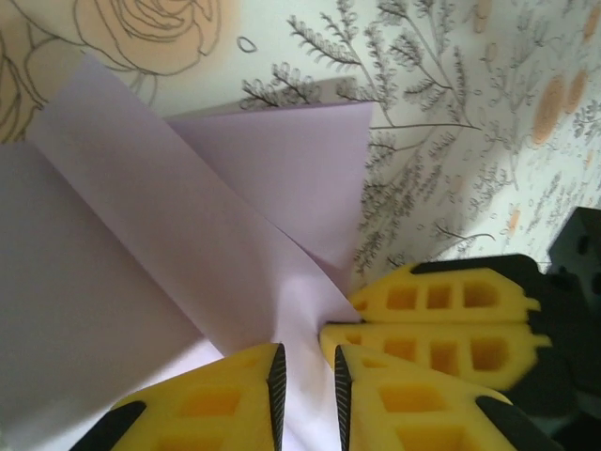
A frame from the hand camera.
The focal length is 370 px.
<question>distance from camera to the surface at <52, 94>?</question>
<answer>6.0 centimeters</answer>
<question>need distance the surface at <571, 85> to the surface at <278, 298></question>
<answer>22.9 centimeters</answer>
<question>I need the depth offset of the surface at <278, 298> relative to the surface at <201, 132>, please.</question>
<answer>2.9 centimeters</answer>
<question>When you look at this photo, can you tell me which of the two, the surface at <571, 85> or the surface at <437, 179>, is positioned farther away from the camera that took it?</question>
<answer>the surface at <571, 85></answer>
